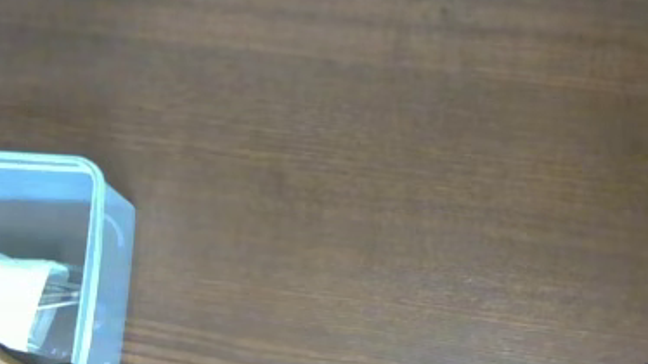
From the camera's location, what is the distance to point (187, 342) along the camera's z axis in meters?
0.447

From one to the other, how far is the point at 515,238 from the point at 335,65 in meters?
0.217

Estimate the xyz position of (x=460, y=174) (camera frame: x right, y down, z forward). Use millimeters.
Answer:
(117, -7, 476)

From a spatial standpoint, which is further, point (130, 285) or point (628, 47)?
point (628, 47)

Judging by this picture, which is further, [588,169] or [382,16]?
[382,16]

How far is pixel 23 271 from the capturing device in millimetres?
424

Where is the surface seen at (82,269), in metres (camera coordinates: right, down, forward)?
(-0.193, 0.070, 0.461)

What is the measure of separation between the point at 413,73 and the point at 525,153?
12.1cm

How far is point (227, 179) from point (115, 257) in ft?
0.364

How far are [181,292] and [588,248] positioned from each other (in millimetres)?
337

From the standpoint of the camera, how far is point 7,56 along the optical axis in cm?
51.1

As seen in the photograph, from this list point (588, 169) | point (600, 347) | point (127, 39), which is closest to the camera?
point (600, 347)

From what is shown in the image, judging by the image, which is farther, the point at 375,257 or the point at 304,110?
the point at 304,110

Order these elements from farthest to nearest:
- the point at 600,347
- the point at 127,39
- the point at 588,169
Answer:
the point at 127,39 > the point at 588,169 > the point at 600,347

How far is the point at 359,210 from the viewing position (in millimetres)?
470

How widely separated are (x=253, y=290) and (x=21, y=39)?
308 mm

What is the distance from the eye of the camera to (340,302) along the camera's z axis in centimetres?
45.2

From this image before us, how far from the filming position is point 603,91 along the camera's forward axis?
0.492m

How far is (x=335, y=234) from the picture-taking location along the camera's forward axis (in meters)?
0.465

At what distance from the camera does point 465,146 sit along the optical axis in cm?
48.2

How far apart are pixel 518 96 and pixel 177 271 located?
329 millimetres

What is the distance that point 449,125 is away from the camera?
19.15 inches

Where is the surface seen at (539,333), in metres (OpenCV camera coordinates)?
(0.174, 0.122, 0.442)
